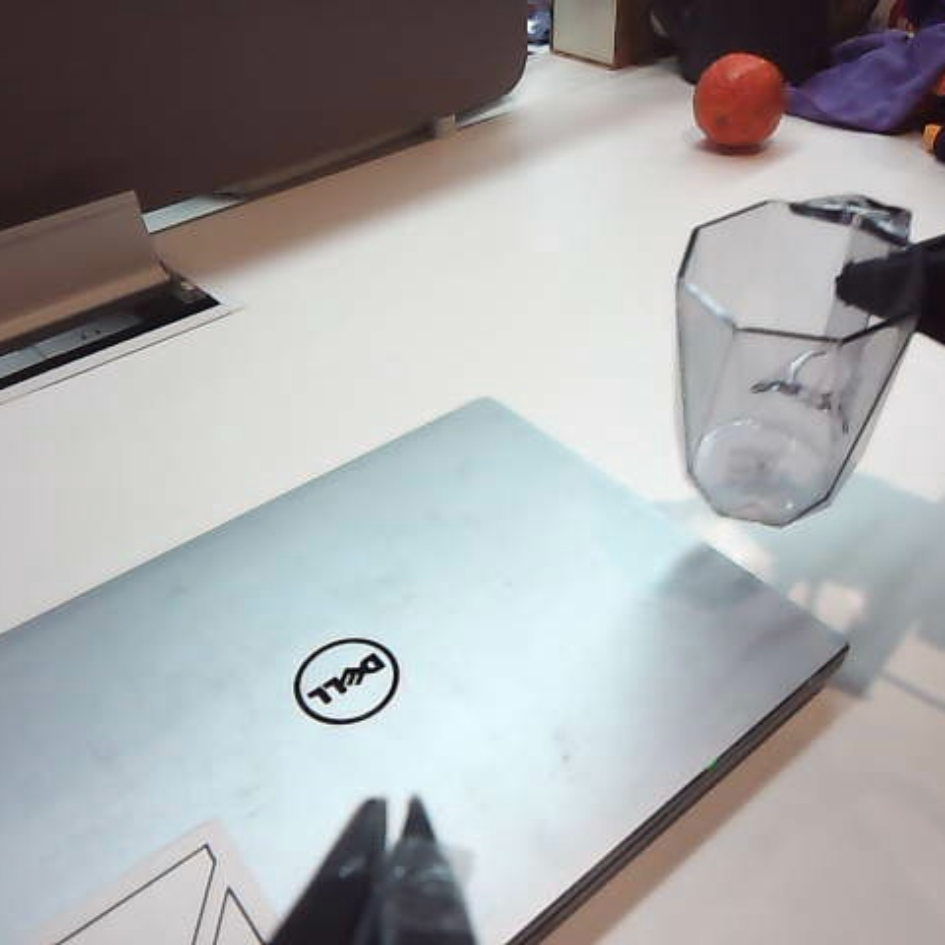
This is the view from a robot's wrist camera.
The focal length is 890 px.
Euclidean distance to the laptop lid from fingertips: 27 cm
